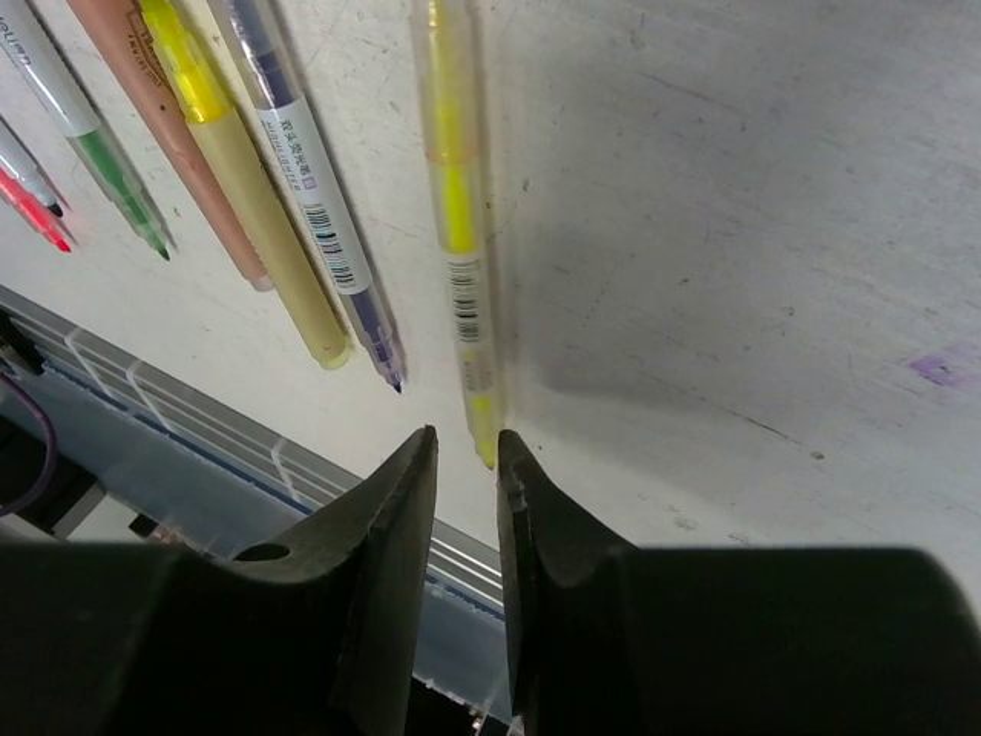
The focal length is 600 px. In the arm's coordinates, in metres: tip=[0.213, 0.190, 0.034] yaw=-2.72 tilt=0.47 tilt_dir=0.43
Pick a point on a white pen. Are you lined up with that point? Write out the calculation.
White pen: at (28, 175)
Going straight down, the gripper lands at: (504, 382)
Offset right in the picture ~ -0.175 m
Offset up in the picture ~ 0.014 m
Picture right, in the arm's axes = (cos(yaw), sin(yaw)) = (cos(-2.72), sin(-2.72)) = (-0.912, -0.409)
Picture up, in the arm's axes = (-sin(yaw), cos(yaw)) = (0.409, -0.912)
Move = offset right * picture right + offset up * picture up = -0.175 * (-0.912, -0.409) + 0.014 * (0.409, -0.912) = (0.165, 0.059) m
Goal = tip + move = (0.213, 0.190) + (0.165, 0.059) = (0.378, 0.249) m
Distance to move = sqrt(0.165**2 + 0.059**2) = 0.175 m
Lined up (within 0.02 m)? 0.175 >= 0.02, so no
